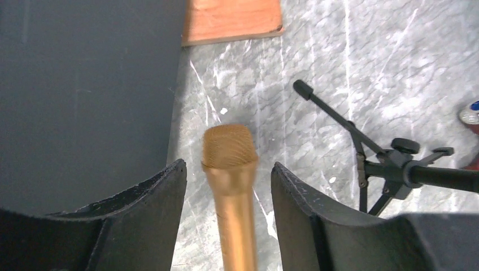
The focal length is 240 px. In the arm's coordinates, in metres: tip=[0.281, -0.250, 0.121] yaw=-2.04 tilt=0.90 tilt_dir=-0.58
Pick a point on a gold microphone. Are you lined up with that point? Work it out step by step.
Gold microphone: at (233, 165)
Where the gripper would land if it went straight down: (224, 160)
Error right in the image ≈ 0.006 m
Error up in the image ≈ -0.004 m
Image right, in the arm's axes = (cos(yaw), sin(yaw)) = (cos(-2.04), sin(-2.04)) = (-0.452, -0.892)
Image up, in the arm's axes = (-sin(yaw), cos(yaw)) = (0.892, -0.452)
Move = error right × image right + error up × image up = 0.006 × (-0.452, -0.892) + (-0.004) × (0.892, -0.452) = (-0.006, -0.004) m
New position = tip + move = (0.281, -0.250) + (-0.006, -0.004) = (0.275, -0.254) m
Length of the move = √((-0.006)² + (-0.004)²) = 0.007 m
Lined up (within 0.02 m)? 0.007 < 0.02, so yes
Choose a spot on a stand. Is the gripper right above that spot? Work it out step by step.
Stand: at (406, 173)
Where the gripper would land if it went straight down: (224, 160)
Error right in the image ≈ 0.144 m
Error up in the image ≈ -0.010 m
Image right, in the arm's axes = (cos(yaw), sin(yaw)) = (cos(-2.04), sin(-2.04)) = (-0.452, -0.892)
Image up, in the arm's axes = (-sin(yaw), cos(yaw)) = (0.892, -0.452)
Move = error right × image right + error up × image up = 0.144 × (-0.452, -0.892) + (-0.010) × (0.892, -0.452) = (-0.074, -0.124) m
New position = tip + move = (0.281, -0.250) + (-0.074, -0.124) = (0.207, -0.374) m
Length of the move = √((-0.074)² + (-0.124)²) = 0.144 m
Lined up (within 0.02 m)? 0.144 ≥ 0.02, so no
